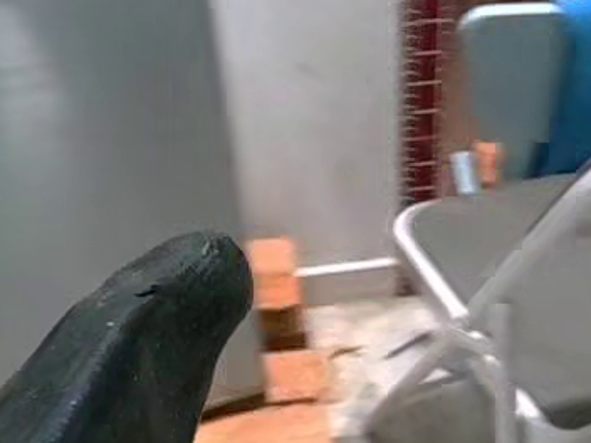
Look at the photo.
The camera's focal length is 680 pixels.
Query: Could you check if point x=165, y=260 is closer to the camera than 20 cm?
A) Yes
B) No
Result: A) Yes
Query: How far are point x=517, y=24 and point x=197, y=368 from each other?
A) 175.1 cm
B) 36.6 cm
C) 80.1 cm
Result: C) 80.1 cm
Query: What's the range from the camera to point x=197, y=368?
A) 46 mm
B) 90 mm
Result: B) 90 mm
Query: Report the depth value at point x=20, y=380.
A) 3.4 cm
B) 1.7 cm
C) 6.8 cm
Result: C) 6.8 cm
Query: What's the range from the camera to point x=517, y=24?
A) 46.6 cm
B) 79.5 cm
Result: B) 79.5 cm
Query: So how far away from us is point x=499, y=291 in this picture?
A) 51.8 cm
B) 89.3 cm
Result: A) 51.8 cm
